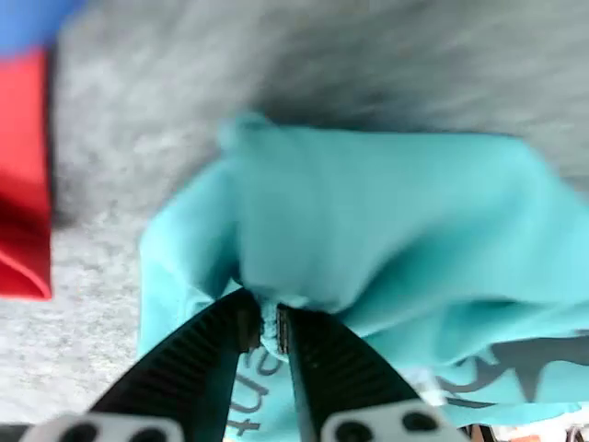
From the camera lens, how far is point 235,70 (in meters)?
0.067

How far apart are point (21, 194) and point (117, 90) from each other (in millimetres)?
33

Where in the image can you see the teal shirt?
[386, 212]

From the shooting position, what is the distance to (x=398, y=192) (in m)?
0.081

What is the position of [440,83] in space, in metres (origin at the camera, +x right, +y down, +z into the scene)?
(0.027, -0.023, 0.073)

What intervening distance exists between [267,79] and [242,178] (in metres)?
0.019

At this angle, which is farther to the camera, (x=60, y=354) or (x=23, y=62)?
(x=60, y=354)

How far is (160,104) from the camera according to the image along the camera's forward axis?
72mm

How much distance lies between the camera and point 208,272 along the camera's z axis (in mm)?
100

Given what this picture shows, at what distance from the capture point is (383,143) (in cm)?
7.9

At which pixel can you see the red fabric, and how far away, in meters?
(23, 176), 0.079 meters

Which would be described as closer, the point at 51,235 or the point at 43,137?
the point at 43,137

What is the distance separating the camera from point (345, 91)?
7.2 cm

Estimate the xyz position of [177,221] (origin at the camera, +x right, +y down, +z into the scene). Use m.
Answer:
(-0.024, 0.001, 0.092)

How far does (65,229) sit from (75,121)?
0.118ft

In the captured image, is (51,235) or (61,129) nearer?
(61,129)

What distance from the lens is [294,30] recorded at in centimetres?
6.2

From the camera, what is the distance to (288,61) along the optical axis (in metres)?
0.067

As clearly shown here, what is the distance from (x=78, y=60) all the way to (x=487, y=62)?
0.065 metres
